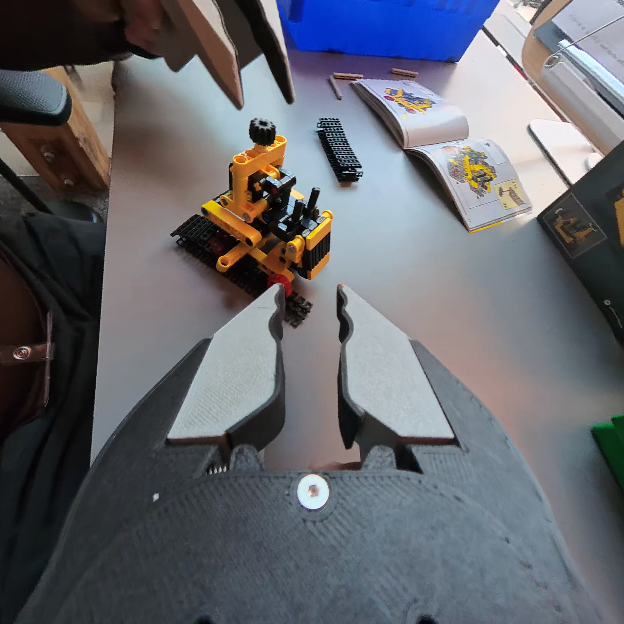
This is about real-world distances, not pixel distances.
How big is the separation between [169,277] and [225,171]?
109 mm

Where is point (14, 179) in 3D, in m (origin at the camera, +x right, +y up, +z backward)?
(-0.838, 0.374, -0.738)

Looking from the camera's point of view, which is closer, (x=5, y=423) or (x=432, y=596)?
(x=432, y=596)

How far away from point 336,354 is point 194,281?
10.6 cm

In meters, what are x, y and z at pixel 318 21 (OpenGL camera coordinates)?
(0.007, 0.337, -0.304)

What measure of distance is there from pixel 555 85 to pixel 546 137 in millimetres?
99

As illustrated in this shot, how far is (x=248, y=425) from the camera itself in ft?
0.22

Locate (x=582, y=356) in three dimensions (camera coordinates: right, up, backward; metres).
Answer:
(0.221, -0.036, -0.213)

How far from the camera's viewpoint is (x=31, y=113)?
29.1cm

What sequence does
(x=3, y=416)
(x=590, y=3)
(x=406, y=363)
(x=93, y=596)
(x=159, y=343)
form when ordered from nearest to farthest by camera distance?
(x=93, y=596) < (x=406, y=363) < (x=159, y=343) < (x=3, y=416) < (x=590, y=3)

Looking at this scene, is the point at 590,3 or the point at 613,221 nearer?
the point at 613,221

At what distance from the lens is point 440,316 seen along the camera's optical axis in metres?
0.20

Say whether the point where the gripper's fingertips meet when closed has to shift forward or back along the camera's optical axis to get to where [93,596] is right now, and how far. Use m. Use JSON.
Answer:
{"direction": "back", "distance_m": 0.115}

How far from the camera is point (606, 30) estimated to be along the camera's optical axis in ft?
0.84

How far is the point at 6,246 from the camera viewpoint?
29.2 centimetres

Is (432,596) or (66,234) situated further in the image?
(66,234)

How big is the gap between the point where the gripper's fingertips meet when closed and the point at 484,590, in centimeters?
12.9

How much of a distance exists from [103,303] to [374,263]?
188 millimetres

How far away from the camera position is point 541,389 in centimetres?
19.3

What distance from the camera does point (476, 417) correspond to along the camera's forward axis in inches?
2.69

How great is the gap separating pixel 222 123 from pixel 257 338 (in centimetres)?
24.9

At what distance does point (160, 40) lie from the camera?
0.583 feet

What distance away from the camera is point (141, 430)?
64mm

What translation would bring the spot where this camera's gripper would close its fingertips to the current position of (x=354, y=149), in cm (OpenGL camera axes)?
(4.4, 15.2, -11.5)

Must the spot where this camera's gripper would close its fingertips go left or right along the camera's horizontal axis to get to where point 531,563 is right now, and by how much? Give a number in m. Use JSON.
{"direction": "right", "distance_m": 0.035}

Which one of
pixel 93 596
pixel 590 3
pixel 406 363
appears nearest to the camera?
pixel 93 596

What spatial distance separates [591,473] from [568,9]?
1.463 ft
